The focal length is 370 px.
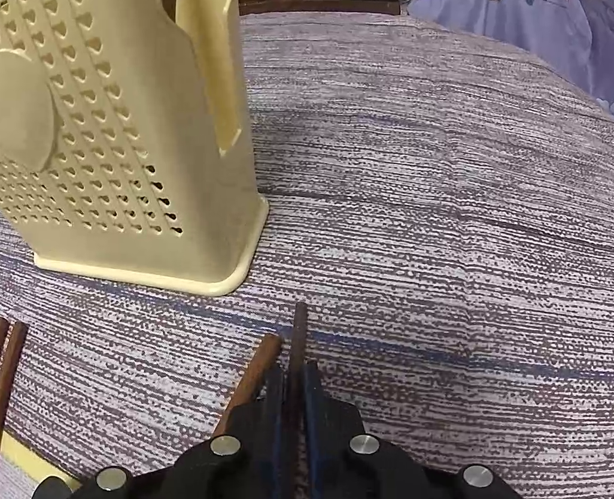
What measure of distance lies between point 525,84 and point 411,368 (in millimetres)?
297

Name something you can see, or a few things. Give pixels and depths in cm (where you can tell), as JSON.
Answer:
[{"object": "lighter chopstick", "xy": [259, 371]}, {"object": "darker chopstick", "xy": [300, 332], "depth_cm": 13.4}]

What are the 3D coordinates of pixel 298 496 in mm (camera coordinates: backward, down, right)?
(-99, 79, -2)

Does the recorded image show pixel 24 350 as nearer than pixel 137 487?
No

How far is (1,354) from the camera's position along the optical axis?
5.26 inches

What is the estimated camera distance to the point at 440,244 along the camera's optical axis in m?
0.16

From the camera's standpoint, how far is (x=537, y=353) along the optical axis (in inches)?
4.86

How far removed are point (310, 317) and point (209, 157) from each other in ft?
0.23

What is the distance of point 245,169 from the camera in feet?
0.48

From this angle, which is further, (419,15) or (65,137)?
(419,15)

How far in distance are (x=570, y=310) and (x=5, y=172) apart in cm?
25.2

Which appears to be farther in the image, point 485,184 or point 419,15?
point 419,15

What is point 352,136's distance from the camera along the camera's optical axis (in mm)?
222

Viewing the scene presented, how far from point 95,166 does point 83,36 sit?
49mm

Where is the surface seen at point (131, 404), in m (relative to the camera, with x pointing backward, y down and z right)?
(-0.121, 0.058, -0.067)

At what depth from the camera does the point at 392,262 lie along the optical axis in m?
0.16

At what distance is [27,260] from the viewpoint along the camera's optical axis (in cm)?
17.3

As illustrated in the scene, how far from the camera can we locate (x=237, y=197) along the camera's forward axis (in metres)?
0.14
